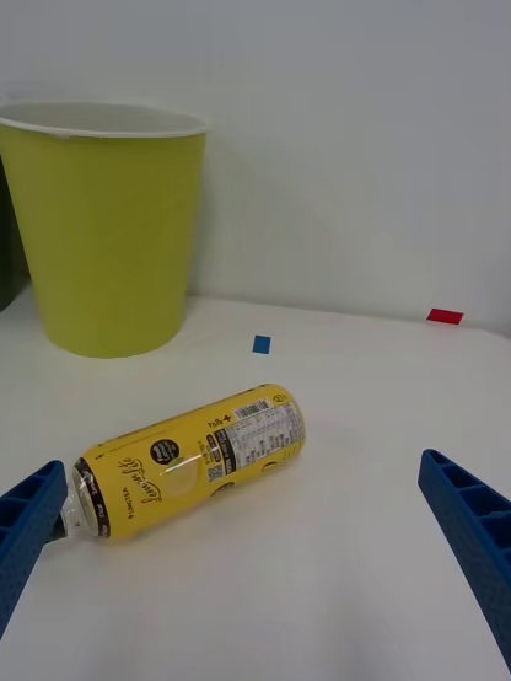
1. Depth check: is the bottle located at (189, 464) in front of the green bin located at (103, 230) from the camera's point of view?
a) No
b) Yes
b
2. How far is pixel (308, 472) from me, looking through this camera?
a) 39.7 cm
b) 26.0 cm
a
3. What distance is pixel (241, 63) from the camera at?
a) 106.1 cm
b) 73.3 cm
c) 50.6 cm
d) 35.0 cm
c
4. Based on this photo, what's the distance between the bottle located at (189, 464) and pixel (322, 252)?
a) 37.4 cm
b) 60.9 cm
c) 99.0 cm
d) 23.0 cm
a
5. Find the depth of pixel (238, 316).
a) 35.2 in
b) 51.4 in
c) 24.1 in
c
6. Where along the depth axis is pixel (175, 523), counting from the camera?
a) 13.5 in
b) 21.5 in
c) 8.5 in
a
